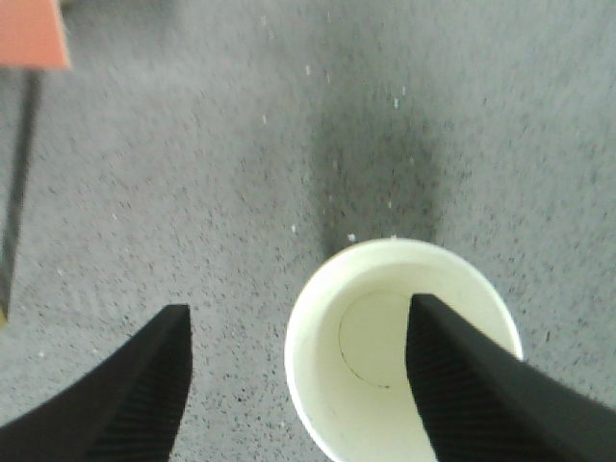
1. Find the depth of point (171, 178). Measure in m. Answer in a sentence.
The depth of point (171, 178) is 0.339 meters.
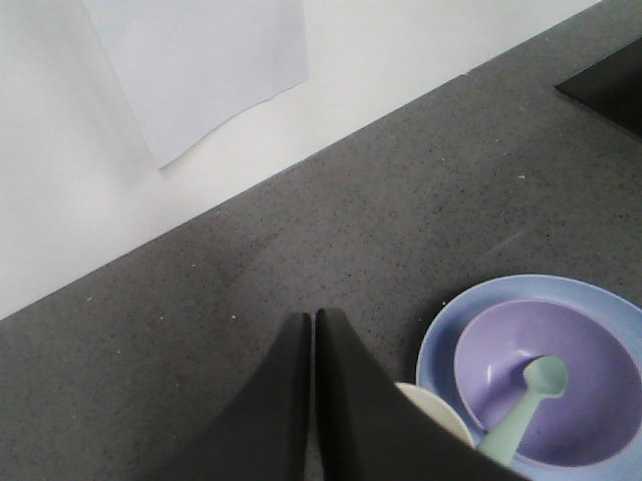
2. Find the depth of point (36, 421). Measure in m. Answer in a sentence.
The depth of point (36, 421) is 0.460 meters.
